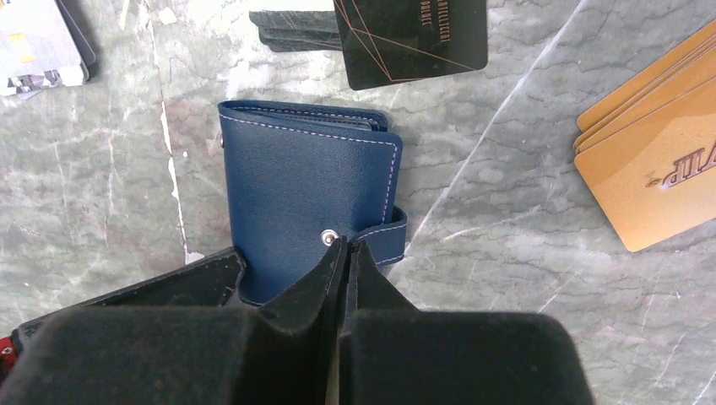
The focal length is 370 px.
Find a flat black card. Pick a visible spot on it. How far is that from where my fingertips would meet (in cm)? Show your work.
Where the fingertips would meet: at (350, 247), depth ≈ 14.9 cm
Flat black card: at (414, 38), depth ≈ 13.6 cm
Ahead = object depth - fingertip depth = 13.6 - 14.9 = -1.3 cm
Right of the fingertips ≈ 2.4 cm
Down from the fingertips ≈ -7.9 cm
Straight-line distance = √(ahead² + right² + down²) = √((-1.3)² + 2.4² + (-7.9)²) = 8.4 cm
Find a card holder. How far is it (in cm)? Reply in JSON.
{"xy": [305, 186], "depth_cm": 15.6}
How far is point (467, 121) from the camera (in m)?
0.15
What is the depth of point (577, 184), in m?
0.15
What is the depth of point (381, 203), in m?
0.15
